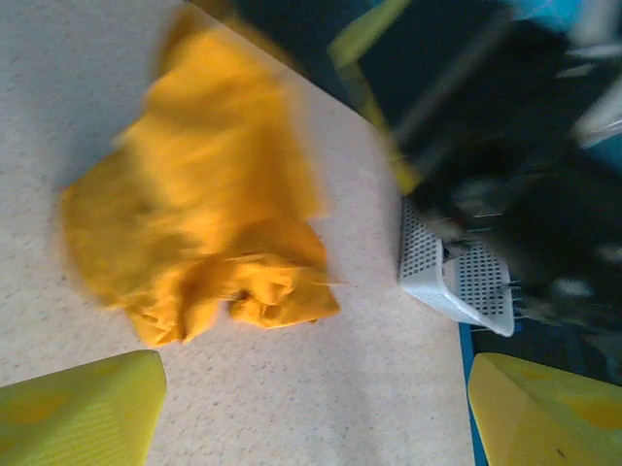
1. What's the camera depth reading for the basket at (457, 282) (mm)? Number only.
806
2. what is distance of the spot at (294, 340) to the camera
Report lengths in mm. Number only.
489
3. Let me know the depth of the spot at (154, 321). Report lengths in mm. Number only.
358
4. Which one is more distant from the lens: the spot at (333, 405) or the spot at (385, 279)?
spot at (385, 279)
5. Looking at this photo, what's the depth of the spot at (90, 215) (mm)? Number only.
321
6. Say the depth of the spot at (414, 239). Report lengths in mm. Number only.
670
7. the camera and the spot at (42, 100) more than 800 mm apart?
Nope.
